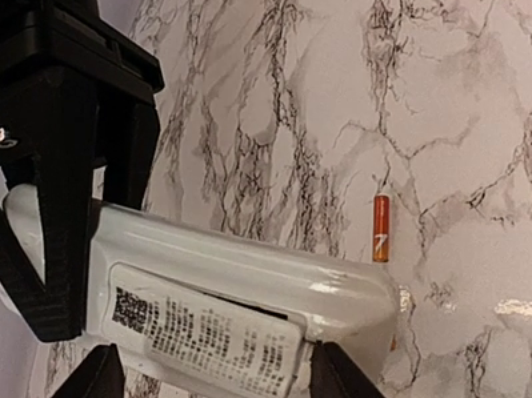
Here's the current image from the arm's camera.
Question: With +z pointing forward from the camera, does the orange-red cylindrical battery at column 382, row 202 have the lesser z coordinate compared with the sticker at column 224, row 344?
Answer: no

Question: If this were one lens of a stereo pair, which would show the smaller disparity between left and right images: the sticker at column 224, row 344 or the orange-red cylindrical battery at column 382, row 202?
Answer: the orange-red cylindrical battery

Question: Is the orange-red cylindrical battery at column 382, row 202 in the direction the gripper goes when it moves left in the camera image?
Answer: no

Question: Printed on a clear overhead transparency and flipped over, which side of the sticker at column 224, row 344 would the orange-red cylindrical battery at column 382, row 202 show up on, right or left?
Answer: left

